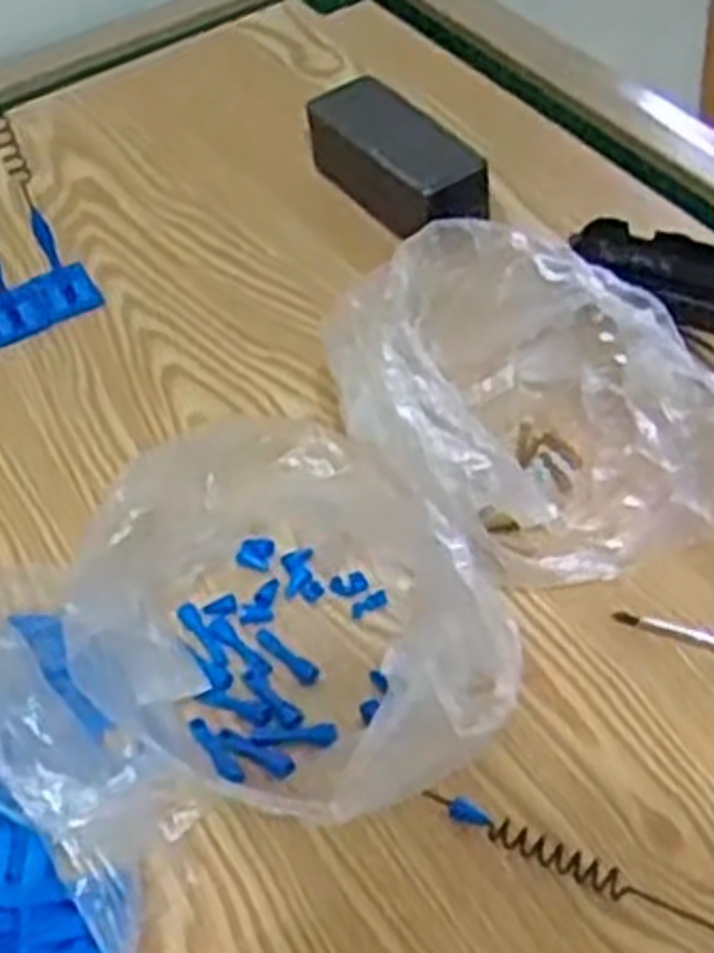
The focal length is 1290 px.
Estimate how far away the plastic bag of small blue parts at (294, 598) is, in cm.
55.7
